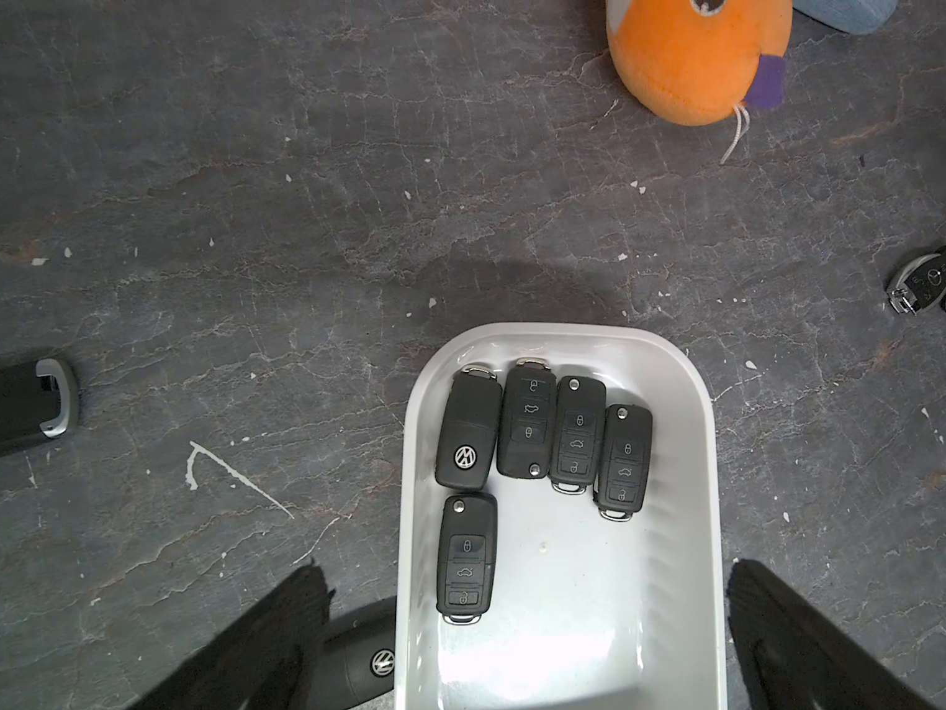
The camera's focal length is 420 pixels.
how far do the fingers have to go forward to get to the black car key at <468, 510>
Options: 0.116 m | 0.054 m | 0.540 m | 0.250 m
0.116 m

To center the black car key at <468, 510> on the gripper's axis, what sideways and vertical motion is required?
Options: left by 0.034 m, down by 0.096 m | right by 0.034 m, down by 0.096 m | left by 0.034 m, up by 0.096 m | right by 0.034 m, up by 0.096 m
left by 0.034 m, down by 0.096 m

